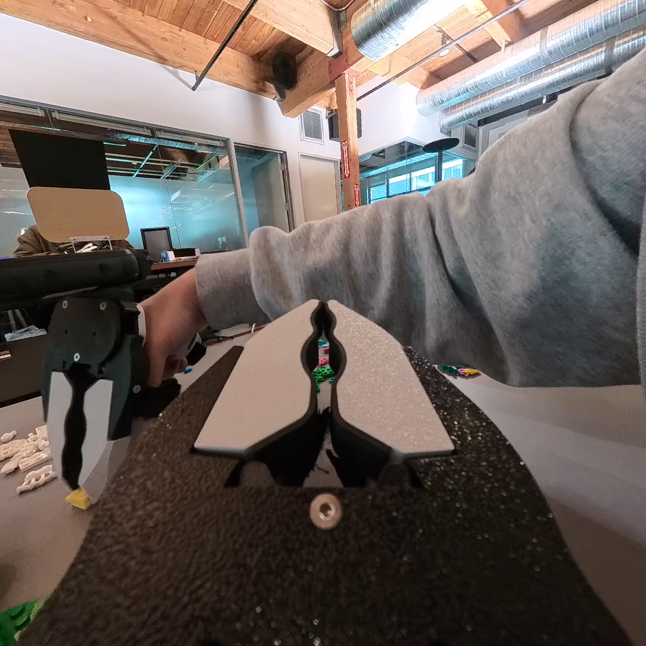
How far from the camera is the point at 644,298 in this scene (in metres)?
0.119

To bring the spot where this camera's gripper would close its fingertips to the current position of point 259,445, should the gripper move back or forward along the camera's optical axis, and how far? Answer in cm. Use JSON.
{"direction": "back", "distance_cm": 7.9}

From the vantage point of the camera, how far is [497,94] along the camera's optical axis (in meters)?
4.067

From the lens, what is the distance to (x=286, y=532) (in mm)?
47

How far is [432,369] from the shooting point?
8.6 cm

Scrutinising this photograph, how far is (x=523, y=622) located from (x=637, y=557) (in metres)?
0.181

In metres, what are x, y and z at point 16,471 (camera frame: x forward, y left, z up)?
(0.237, 0.267, -0.129)

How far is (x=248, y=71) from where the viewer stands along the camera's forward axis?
3726mm

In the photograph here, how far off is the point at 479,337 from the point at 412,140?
5.434 meters

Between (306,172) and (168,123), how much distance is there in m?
2.177

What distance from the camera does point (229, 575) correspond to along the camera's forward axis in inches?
1.66

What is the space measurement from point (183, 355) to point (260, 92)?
5.005 meters

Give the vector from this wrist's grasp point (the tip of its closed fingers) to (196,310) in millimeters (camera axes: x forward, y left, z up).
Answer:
(95, 111, 2)

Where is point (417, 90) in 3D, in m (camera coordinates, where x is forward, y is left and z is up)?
(4.411, -1.542, 3.781)

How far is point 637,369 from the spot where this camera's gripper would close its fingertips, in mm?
172

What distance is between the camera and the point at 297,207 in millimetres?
4704

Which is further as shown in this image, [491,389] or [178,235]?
[178,235]

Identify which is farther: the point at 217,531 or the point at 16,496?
the point at 16,496

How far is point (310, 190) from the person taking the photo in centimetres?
486.0

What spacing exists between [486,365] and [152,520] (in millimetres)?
227

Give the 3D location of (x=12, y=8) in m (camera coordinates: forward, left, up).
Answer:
(2.346, 2.690, 2.722)

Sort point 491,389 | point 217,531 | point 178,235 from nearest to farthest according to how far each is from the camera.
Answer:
1. point 217,531
2. point 491,389
3. point 178,235

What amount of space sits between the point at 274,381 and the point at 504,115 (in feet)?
23.247

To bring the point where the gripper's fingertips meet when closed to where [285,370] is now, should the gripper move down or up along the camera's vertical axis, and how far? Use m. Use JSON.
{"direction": "down", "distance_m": 0.025}

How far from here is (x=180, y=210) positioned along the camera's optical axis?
3575 millimetres

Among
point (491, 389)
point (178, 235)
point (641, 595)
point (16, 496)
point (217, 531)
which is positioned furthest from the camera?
point (178, 235)
